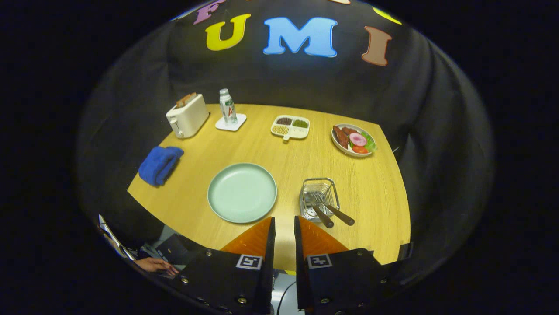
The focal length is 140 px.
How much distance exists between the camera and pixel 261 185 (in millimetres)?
406

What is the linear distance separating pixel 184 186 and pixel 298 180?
380mm

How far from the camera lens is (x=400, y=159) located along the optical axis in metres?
0.620

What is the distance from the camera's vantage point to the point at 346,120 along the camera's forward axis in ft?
2.184

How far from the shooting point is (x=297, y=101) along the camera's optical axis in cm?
69.7

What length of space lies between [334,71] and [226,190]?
2.362 feet

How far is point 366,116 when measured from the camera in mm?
644

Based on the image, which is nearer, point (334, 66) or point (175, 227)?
point (175, 227)

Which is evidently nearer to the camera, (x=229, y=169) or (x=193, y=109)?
(x=229, y=169)

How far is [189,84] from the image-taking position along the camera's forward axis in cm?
69.7

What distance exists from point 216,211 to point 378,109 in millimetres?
867

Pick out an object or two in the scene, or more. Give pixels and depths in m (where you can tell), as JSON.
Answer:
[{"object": "bottle", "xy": [227, 107], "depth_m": 0.537}, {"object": "cream toaster", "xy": [188, 116], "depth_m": 0.505}, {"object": "pale green plate", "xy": [242, 192], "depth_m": 0.390}, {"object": "wire cutlery holder", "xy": [319, 197]}, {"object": "blue cloth", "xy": [160, 164], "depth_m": 0.378}, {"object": "table", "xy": [279, 157], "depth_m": 0.489}]

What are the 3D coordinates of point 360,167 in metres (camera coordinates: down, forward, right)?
(0.018, 0.452, 0.274)

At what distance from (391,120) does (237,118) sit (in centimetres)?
83.4

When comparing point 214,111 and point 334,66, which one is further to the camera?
point 214,111

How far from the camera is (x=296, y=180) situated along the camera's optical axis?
425 millimetres

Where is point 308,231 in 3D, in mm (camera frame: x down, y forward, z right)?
(68, 111, 22)

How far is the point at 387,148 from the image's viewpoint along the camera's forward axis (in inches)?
20.61
